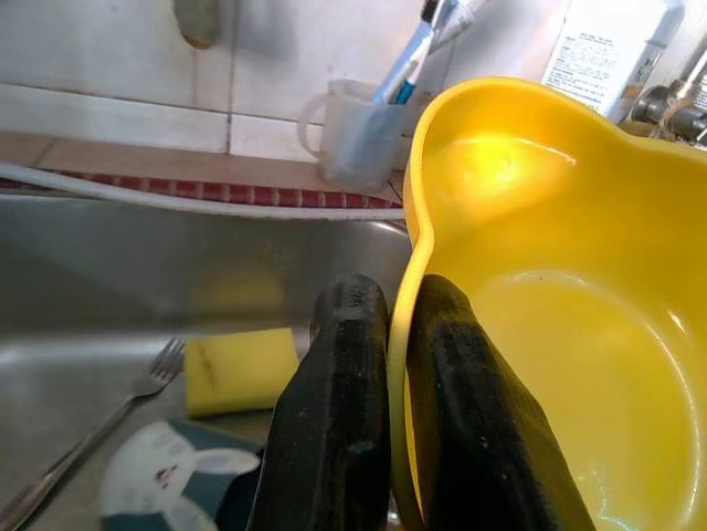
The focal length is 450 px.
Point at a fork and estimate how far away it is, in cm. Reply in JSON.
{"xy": [87, 438], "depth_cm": 32.2}
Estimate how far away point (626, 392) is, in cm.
14.0
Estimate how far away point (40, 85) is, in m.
0.336
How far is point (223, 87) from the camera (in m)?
0.371
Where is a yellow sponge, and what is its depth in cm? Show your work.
Location: (240, 373)
Opposite edges: (237, 334), (245, 410)
Size in pixels = √((245 − 237)² + (410 − 334)²) = 76 px
Physical size ≈ 6.6 cm
Depth = focal length × physical size / size in pixels = 450 × 6.6 / 76 = 39.1 cm
